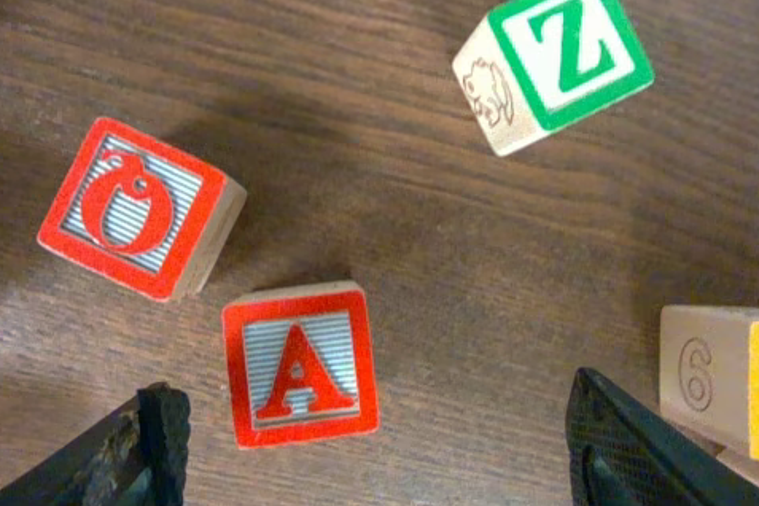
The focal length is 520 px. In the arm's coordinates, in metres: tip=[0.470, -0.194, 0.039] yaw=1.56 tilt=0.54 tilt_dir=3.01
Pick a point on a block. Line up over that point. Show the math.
Block: at (552, 61)
Going straight down, the gripper lands at: (350, 391)
Gap right in the picture: about 0.045 m
Gap up in the picture: about 0.073 m
Picture right, in the arm's axes = (cos(yaw), sin(yaw)) = (cos(1.56), sin(1.56)) = (0.011, 1.000)
Picture up, in the arm's axes = (-sin(yaw), cos(yaw)) = (-1.000, 0.011)
Move = gap right * picture right + gap up * picture up = 0.045 * (0.011, 1.000) + 0.073 * (-1.000, 0.011) = (-0.073, 0.046) m
Goal = tip + move = (0.470, -0.194) + (-0.073, 0.046) = (0.397, -0.148) m
Length of the move = sqrt((-0.073)^2 + 0.046^2) = 0.086 m
Lined up to begin with (within 0.02 m)? 0.086 >= 0.02, so no
